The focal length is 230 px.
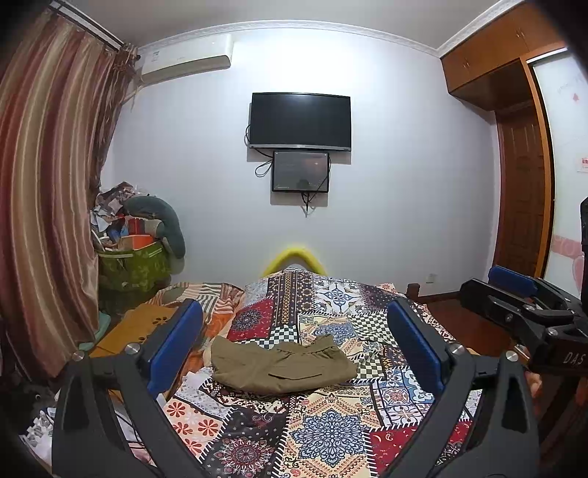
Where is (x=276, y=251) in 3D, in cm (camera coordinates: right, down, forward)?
(-13.8, 10.7, 169.9)

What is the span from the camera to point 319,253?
1718 mm

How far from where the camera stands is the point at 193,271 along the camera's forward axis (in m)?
1.699

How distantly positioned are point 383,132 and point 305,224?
38.14 inches

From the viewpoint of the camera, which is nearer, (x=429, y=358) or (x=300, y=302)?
(x=429, y=358)

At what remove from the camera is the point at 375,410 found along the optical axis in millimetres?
327

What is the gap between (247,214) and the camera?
1.641 m

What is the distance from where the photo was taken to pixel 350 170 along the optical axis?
160.4 centimetres

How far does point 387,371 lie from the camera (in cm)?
44.6

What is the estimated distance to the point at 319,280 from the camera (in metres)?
0.940

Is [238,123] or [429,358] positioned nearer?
[429,358]

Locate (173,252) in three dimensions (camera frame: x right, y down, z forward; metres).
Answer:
(-0.940, 0.119, 1.568)

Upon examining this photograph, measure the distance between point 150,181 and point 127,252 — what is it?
66.8 centimetres

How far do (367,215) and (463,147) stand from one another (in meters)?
1.256

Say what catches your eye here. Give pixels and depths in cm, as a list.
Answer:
- quilt [323,430]: 28.0 cm

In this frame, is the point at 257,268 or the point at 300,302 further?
the point at 257,268

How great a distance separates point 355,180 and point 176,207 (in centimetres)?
140.1

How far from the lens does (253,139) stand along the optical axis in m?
1.475
